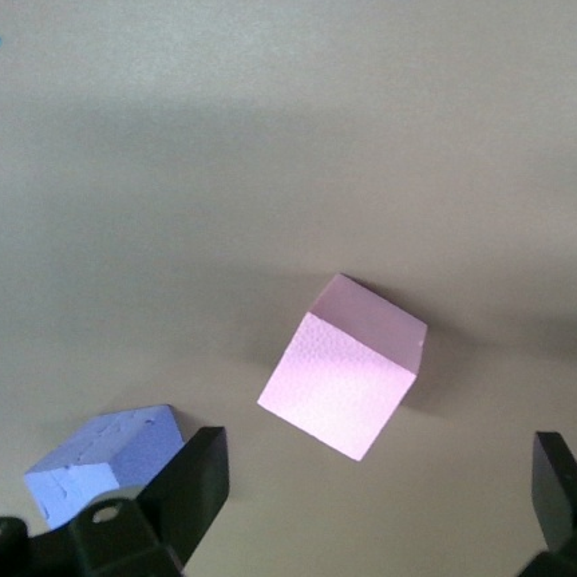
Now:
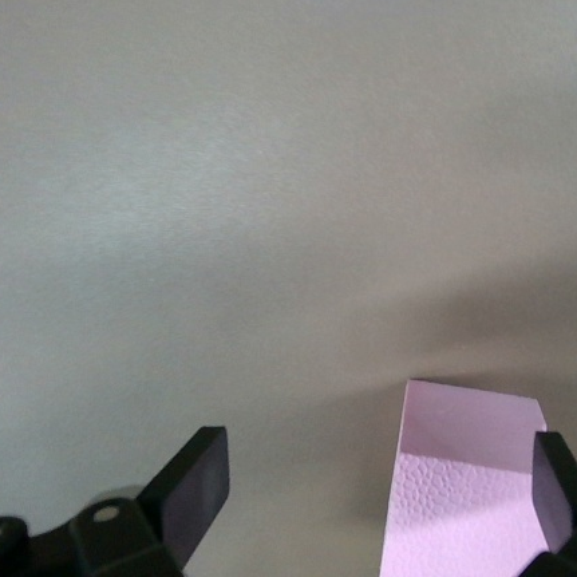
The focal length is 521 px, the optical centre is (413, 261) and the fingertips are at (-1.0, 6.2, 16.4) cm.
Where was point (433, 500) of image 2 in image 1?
[318, 353]
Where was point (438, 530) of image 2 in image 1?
[314, 376]
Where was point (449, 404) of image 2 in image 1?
[359, 299]
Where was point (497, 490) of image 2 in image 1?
[365, 363]
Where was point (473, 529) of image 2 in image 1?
[339, 386]
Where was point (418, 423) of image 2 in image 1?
[331, 300]
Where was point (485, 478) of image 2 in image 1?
[360, 352]
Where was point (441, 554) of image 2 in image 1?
[310, 394]
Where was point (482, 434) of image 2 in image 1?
[373, 325]
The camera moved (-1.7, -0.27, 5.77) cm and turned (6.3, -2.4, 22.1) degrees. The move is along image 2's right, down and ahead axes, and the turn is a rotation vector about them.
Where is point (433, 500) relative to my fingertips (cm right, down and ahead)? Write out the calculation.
In image 1: (318, 353)
Lens distortion: small
With the camera's turn undone = (318, 353) rotated by (-6.3, 2.4, -22.1) degrees = (391, 437)
Shift in y = 437 - 500 = -63 px
Pixels from centre = 437 - 261 = 176 px
Depth = (focal length * move down - pixels from centre * move ahead) / shift = (521 * (-0.27) - 176 * 5.77) / (-63) = (-140.67 - 1015.52) / (-63) = -1156.19 / (-63) = 18.4 cm
Right of the camera = (x - centre x) * depth / focal length = (433 - 413) * 18.4 / 521 = 0.7 cm
Down from the camera = (y - centre y) * depth / focal length = (500 - 261) * 18.4 / 521 = 8.4 cm
Offset = (right, down, depth) - fingertips = (0.7, 8.4, 18.4) - (-1.0, 6.2, 16.4) = (1.7, 2.2, 2.0) cm
Would the fingertips close on that exact spot? no
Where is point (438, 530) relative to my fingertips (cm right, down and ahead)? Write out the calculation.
In image 1: (314, 376)
Lens distortion: small
With the camera's turn undone = (314, 376) rotated by (-6.3, 2.4, -22.1) degrees = (396, 462)
Shift in y = 462 - 530 = -68 px
Pixels from centre = 462 - 261 = 201 px
Depth = (focal length * move down - pixels from centre * move ahead) / shift = (521 * (-0.27) - 201 * 5.77) / (-68) = (-140.67 - 1159.77) / (-68) = -1300.44 / (-68) = 19.1 cm
Right of the camera = (x - centre x) * depth / focal length = (438 - 413) * 19.1 / 521 = 0.9 cm
Down from the camera = (y - centre y) * depth / focal length = (530 - 261) * 19.1 / 521 = 9.9 cm
Offset = (right, down, depth) - fingertips = (0.9, 9.9, 19.1) - (-1.0, 6.2, 16.4) = (1.9, 3.7, 2.7) cm
Would the fingertips close on that exact spot? no
